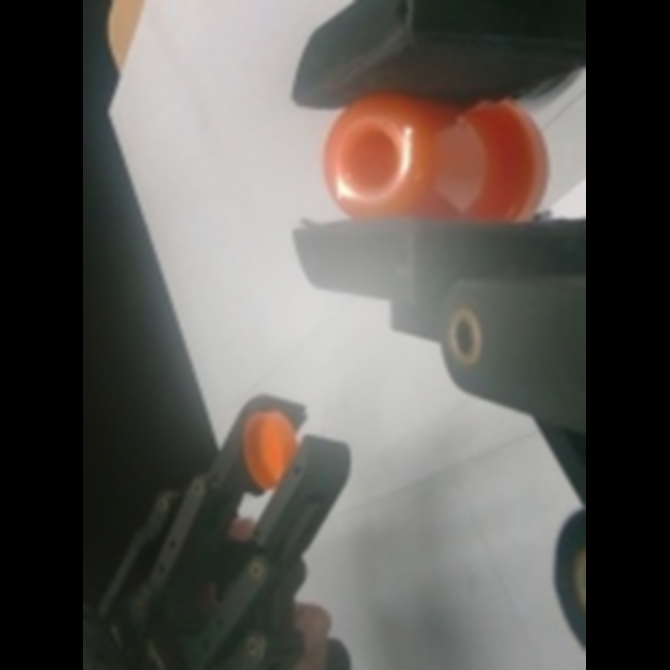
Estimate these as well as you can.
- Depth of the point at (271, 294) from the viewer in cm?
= 42.8
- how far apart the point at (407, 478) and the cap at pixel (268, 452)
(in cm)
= 11.8
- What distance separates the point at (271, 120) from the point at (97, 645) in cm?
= 26.7
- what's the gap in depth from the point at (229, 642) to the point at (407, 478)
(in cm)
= 10.6
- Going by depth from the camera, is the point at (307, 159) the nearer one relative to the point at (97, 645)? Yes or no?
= No.
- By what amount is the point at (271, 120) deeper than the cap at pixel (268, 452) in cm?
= 12.9
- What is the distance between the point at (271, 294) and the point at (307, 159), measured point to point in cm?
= 9.6
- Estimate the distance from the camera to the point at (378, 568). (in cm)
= 39.3
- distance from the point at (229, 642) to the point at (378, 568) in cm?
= 15.6
